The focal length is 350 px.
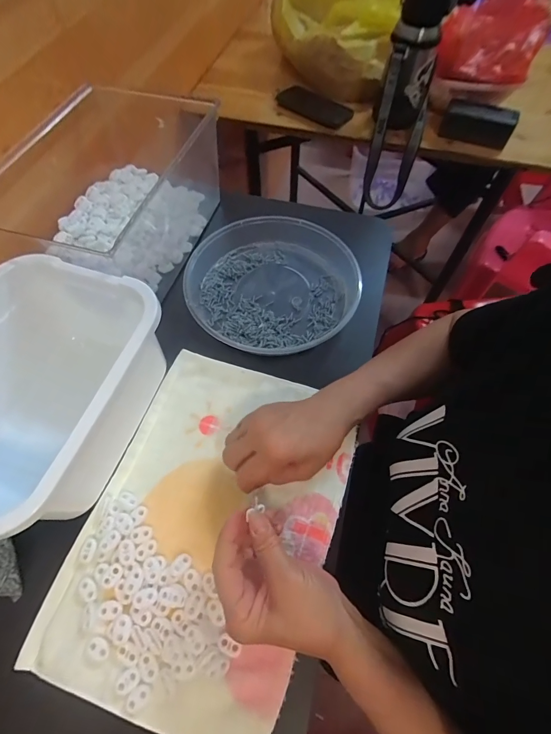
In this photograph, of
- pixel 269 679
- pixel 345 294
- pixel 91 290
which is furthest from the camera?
pixel 345 294

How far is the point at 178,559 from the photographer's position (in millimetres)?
337

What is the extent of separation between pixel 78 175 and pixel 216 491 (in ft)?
2.018

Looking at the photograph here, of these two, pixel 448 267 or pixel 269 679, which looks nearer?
pixel 269 679

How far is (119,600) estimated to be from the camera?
326mm

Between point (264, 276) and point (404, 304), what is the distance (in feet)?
3.575

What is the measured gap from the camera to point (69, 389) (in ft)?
1.503

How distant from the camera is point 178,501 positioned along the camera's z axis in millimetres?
372

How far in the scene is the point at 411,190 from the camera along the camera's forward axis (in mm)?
1713

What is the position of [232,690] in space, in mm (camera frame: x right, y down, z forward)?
(-36, 274, 295)

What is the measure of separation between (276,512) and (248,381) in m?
0.155

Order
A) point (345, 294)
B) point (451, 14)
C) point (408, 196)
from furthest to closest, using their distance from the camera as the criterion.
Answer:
point (408, 196) > point (451, 14) > point (345, 294)

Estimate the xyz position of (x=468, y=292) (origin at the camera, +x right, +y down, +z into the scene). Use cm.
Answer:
(69.0, -26.7, 124.9)

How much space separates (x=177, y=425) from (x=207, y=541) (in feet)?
0.425

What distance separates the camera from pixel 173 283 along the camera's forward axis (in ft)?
1.687

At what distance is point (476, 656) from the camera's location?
1.330ft

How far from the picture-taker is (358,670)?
0.839ft

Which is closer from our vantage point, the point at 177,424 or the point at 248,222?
the point at 177,424

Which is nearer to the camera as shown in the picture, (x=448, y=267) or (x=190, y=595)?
(x=190, y=595)

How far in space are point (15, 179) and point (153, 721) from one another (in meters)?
0.619

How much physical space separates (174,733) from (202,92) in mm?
1110

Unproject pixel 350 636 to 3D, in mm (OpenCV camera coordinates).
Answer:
(55, 200, 259)

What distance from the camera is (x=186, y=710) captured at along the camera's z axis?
293mm
